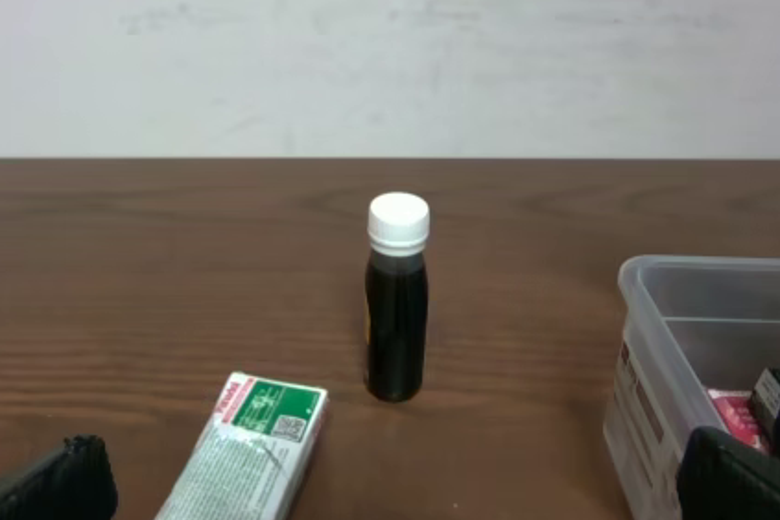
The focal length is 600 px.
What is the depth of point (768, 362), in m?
0.30
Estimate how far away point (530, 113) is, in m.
0.61
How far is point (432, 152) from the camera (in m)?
0.62
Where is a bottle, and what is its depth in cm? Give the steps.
Location: (401, 214)
Edges: (365, 296), (426, 297)
Size in the image = sqrt((426 - 365)^2 + (297 - 296)^2) = 61 px
Actual size ≈ 3.1 cm
Distance = focal length * actual size / size in the image = 600 * 3.1 / 61 = 30.5 cm
